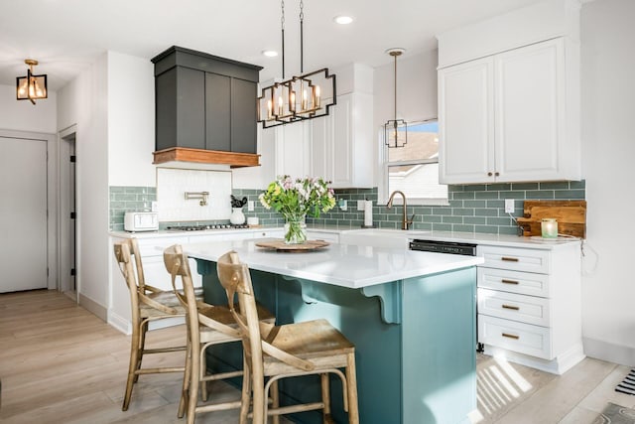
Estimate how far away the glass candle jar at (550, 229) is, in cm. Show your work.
Opposite edges: (549, 218), (549, 238)
Physical span ≈ 15.9 cm
Span in the image = 238 - 218 = 20 px
Focal length ≈ 450 px
Distance = focal length · physical span / span in the image = 450 · 15.9 / 20 = 357.8 cm
